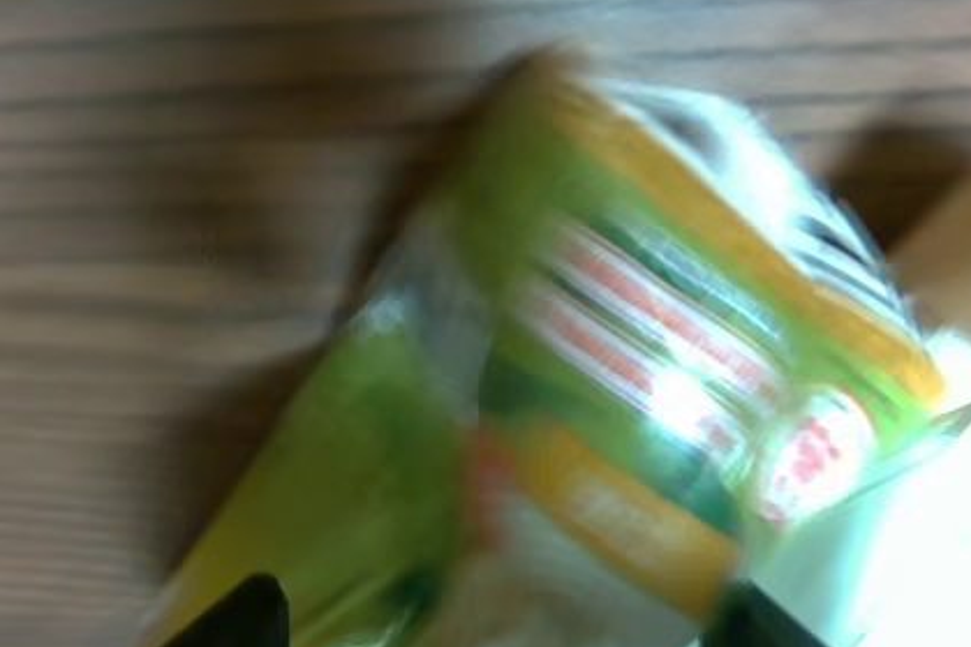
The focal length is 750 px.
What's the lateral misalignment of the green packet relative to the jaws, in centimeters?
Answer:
1.6 to the right
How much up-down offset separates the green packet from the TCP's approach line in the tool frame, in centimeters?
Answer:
3.4 up
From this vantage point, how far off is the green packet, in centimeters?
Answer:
8.1
